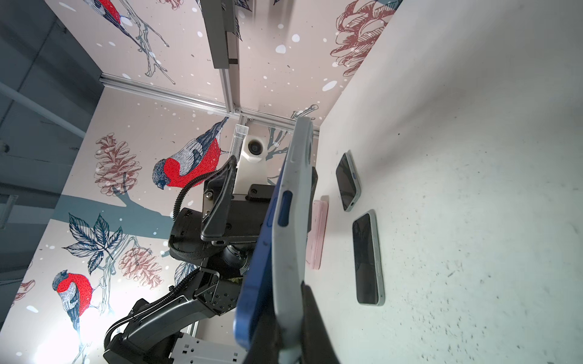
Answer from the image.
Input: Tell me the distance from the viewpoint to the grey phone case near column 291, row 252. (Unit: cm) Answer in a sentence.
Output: Measured from the camera, the grey phone case near column 291, row 252 is 9.0 cm away.
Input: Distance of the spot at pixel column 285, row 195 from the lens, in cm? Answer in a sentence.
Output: Relative to the camera, the spot at pixel column 285, row 195 sits at a depth of 11.2 cm.
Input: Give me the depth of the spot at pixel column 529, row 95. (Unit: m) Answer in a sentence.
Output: From the lens, the spot at pixel column 529, row 95 is about 0.191 m away.
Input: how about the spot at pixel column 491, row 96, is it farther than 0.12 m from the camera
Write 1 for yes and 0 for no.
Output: 1
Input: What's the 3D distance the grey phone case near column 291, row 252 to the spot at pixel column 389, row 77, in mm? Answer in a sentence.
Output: The distance from the grey phone case near column 291, row 252 to the spot at pixel column 389, row 77 is 464 mm.
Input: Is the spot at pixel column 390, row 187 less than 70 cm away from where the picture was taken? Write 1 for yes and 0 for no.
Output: 1
